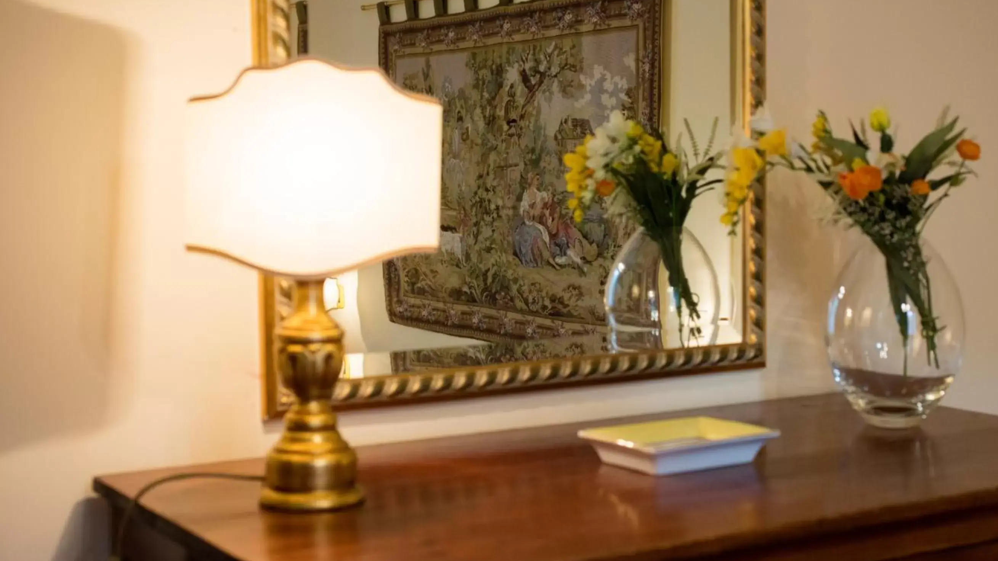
* **the table lamp actual length:** 0.45 meters
* **the white ceramic tray actual length:** 0.22 meters
* **the round glass vase at (881, 342) - width:** 0.17 meters
* **width across the table lamp:** 0.25 meters
* **viewer distance to the table lamp:** 1.82 meters
* **true distance the flower bouquet at (894, 237) to the white ceramic tray at (677, 444):** 0.44 meters
* **the flower bouquet at (894, 237) distance from viewpoint:** 2.24 meters
